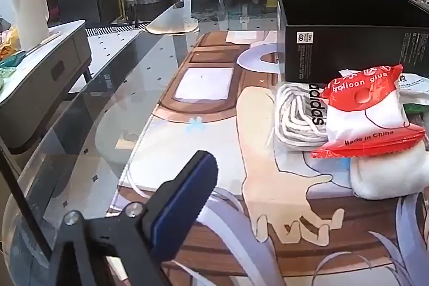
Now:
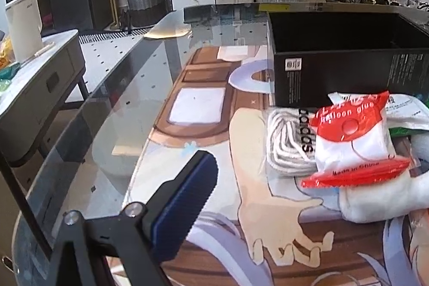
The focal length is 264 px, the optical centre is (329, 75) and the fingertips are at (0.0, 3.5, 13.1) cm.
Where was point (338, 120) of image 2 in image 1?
[351, 90]
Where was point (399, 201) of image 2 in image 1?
[413, 177]
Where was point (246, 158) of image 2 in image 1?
[253, 134]
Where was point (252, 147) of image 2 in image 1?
[259, 124]
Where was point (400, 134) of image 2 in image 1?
[412, 111]
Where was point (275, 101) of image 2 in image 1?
[285, 77]
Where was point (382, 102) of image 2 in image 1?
[396, 74]
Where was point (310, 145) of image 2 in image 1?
[320, 118]
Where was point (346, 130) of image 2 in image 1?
[359, 99]
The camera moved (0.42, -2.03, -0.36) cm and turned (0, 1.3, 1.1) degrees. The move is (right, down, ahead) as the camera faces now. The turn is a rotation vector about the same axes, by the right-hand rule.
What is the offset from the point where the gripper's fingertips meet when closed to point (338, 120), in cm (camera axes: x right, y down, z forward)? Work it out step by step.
In image 1: (351, 90)
Lens distortion: small
Without the rotation = (351, 90) rotated by (0, -1.3, -1.1) degrees = (345, 90)
Shift in y = 90 − 120 = -30 px
Pixels from centre = 90 − 75 = 15 px
Depth = (focal length × move down − pixels from centre × move ahead) / shift = (264 × (-2.03) − 15 × (-0.36)) / (-30) = (-535.92 − (-5.4)) / (-30) = -530.52 / (-30) = 17.7 cm
Right of the camera = (x − centre x) × depth / focal length = (338 − 329) × 17.7 / 264 = 0.6 cm
Down from the camera = (y − centre y) × depth / focal length = (120 − 75) × 17.7 / 264 = 3.0 cm
From the fingertips = (right, down, depth) − fingertips = (0.6, 3.0, 17.7) − (0.0, 3.5, 13.1) = (0.6, -0.5, 4.6) cm
Would the fingertips close on that exact spot? no
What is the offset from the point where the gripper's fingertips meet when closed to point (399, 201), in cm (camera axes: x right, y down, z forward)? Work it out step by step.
In image 1: (413, 177)
Lens distortion: too large to triangulate
Depth by eye ≈ 14.6 cm
Right of the camera ≈ 4.3 cm
Down from the camera ≈ 7.8 cm
From the fingertips = (right, down, depth) − fingertips = (4.3, 7.8, 14.6) − (0.0, 3.5, 13.1) = (4.3, 4.3, 1.5) cm
Would the fingertips close on that exact spot? no
